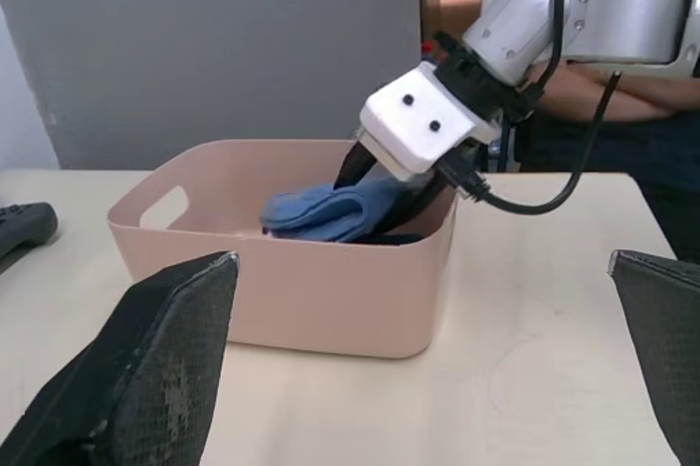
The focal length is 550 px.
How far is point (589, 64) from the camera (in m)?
0.313
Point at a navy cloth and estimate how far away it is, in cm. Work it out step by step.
Pixel: (320, 213)
Edge pixels: (261, 222), (392, 206)
Span in pixels = sqrt((392 - 261)^2 + (222 - 206)^2) = 132 px
Real span: about 9.2 cm
Distance = focal length * real span / span in pixels = 550 * 9.2 / 132 = 38.3 cm
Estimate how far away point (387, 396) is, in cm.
33.5
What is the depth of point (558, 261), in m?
0.450
